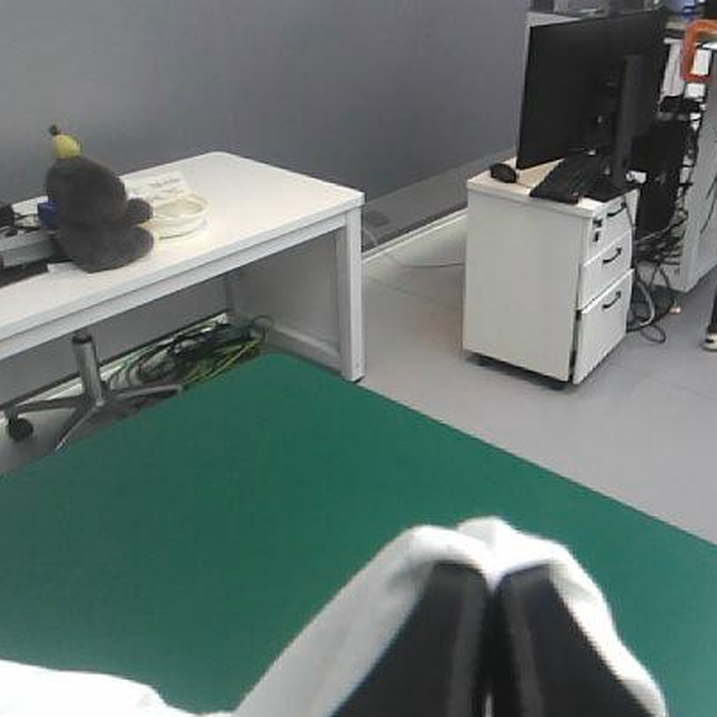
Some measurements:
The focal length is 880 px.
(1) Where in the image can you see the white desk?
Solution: (249, 196)
